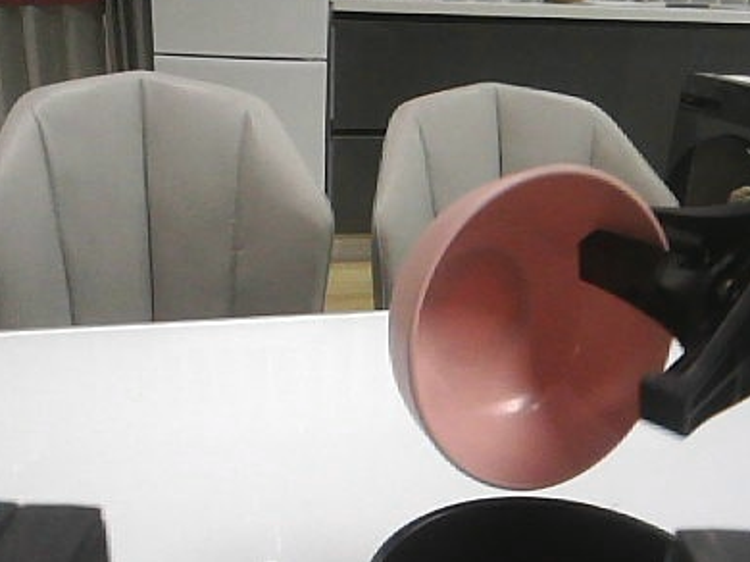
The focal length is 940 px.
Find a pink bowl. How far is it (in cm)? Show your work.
Position in the image: (524, 364)
Edges: (520, 173), (538, 486)
Apparent span = sqrt((538 - 520)**2 + (486 - 173)**2) = 314 px
True span ~ 12.6 cm
Distance from the camera = focal length * true span / apparent span = 940 * 12.6 / 314 = 37.7 cm
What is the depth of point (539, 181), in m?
0.36
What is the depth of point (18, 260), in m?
1.16
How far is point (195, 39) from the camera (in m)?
2.66
